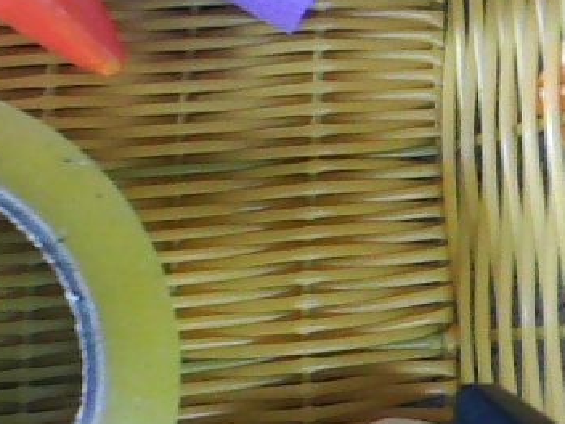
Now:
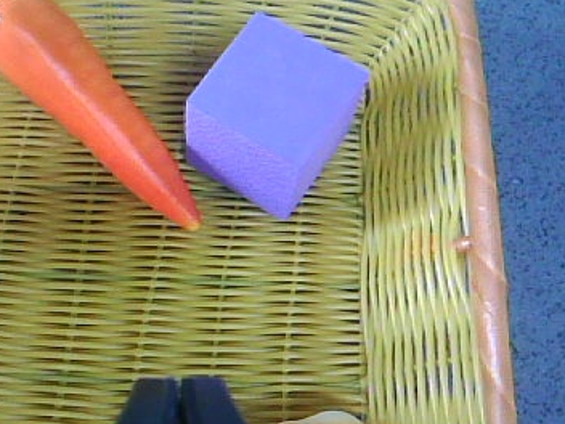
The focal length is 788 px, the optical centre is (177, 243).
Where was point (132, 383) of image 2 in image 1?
[20, 388]
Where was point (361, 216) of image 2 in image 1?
[441, 4]
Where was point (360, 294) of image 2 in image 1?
[441, 167]
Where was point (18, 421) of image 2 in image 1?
out of view
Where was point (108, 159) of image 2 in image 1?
out of view
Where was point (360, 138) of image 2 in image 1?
out of view
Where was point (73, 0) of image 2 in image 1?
out of view
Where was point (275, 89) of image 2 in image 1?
out of view
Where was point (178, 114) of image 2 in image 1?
out of view
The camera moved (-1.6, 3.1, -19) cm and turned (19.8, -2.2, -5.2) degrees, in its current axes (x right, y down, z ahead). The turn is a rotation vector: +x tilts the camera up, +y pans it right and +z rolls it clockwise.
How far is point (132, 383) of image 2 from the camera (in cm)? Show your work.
Match in image 1: (20, 388)
Lens distortion: small
Corrected for the turn = (20, 388) rotated by (-19.8, 2.2, 5.2) degrees = (5, 683)
Disparity in y = 683 − 383 = 300 px
Pixels from centre = 683 − 243 = 440 px
Depth = (focal length × move down − pixels from centre × move ahead) / disparity = (788 × 3.1 − 440 × (-19)) / 300 = (2442.8 − (-8360)) / 300 = 10802.8 / 300 = 36.0 cm
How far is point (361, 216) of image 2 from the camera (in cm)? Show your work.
Match in image 1: (441, 4)
Lens distortion: small
Corrected for the turn = (441, 4) rotated by (-19.8, 2.2, 5.2) degrees = (473, 307)
Disparity in x = 473 − 361 = 112 px
Pixels from centre = 473 − 177 = 296 px
Depth = (focal length × move right − pixels from centre × move ahead) / disparity = (788 × (-1.6) − 296 × (-19)) / 112 = (-1260.8 − (-5624)) / 112 = 4363.2 / 112 = 39.0 cm
